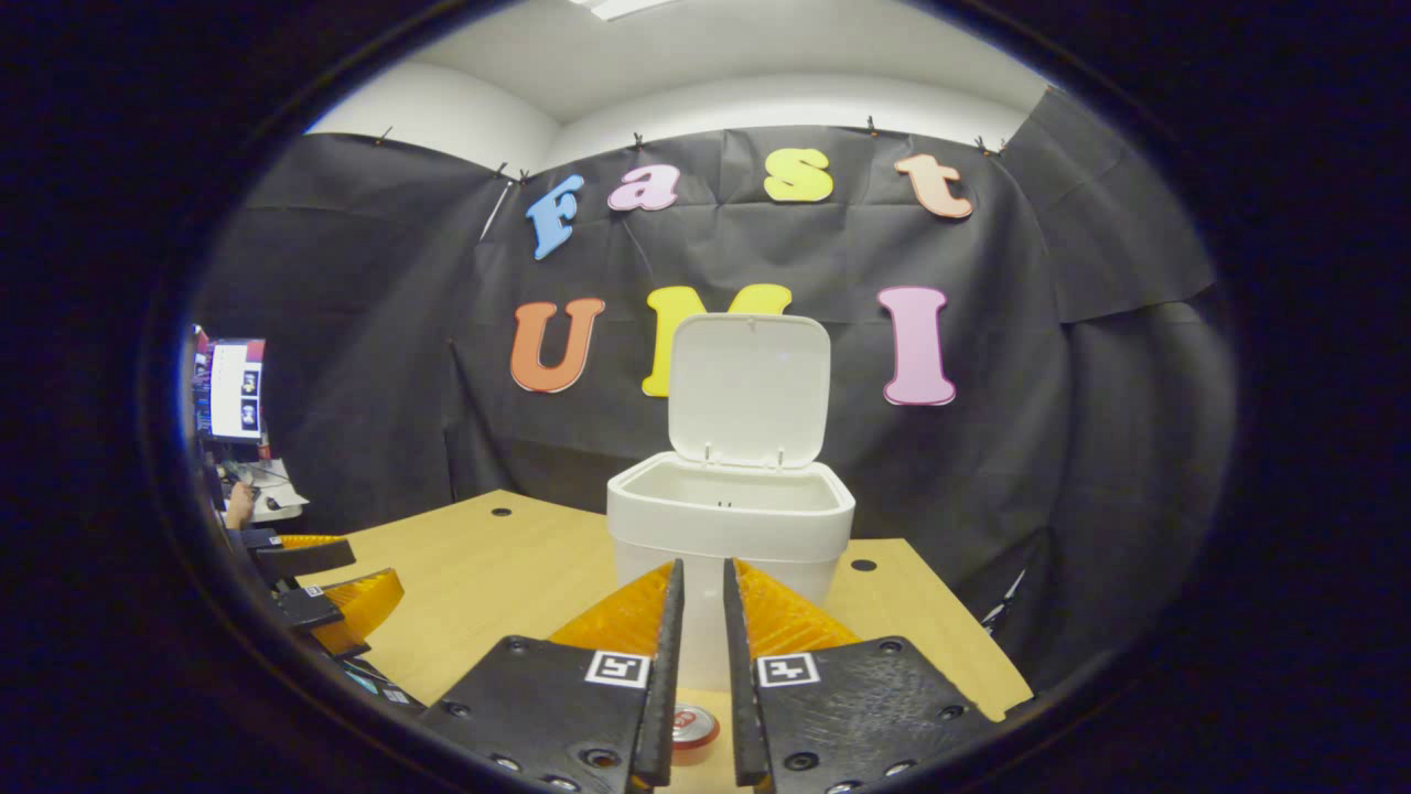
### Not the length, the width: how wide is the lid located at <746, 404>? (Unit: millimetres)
194 mm

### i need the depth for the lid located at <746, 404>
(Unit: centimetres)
42.9 cm

